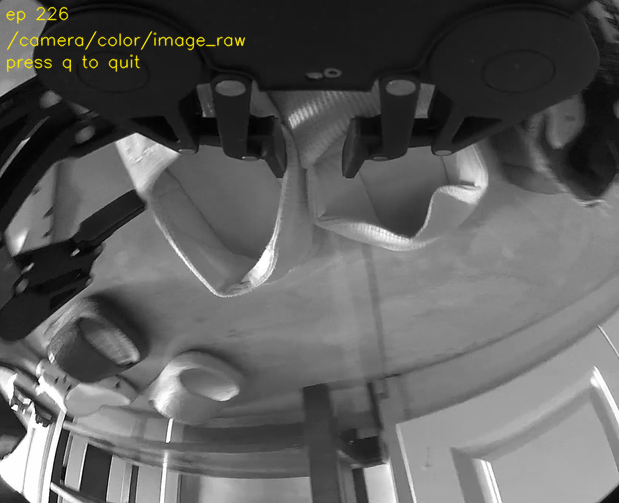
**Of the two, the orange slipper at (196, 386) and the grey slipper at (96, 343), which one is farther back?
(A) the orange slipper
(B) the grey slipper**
A

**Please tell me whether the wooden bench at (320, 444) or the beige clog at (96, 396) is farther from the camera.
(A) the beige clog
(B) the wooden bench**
A

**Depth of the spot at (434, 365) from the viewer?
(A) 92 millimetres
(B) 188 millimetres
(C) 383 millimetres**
C

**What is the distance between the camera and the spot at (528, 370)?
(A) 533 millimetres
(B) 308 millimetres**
B

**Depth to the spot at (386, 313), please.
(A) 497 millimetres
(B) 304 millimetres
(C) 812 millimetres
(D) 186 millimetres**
B

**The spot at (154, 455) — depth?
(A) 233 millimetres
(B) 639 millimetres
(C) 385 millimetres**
C

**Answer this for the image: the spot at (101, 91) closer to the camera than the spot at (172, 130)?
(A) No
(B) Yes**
B

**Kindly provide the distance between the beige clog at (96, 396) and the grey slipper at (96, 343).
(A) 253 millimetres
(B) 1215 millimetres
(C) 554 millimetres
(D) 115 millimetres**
A

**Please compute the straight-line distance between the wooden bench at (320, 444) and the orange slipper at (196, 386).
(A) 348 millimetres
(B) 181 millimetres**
B

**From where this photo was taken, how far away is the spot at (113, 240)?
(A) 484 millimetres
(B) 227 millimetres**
B

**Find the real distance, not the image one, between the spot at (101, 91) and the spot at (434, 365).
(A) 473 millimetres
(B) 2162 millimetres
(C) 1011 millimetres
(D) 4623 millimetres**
A

